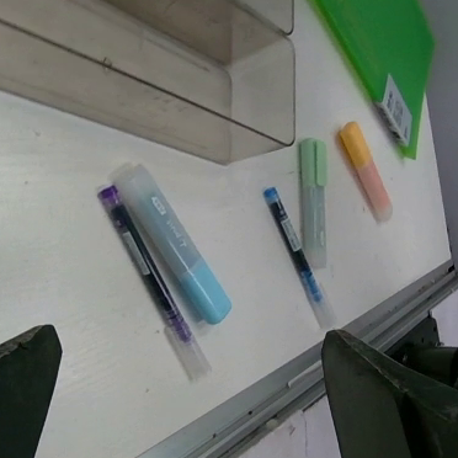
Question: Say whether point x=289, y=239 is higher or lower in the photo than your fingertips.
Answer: higher

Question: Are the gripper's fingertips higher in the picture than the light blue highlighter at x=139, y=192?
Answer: no

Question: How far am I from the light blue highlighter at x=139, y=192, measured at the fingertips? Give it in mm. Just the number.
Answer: 168

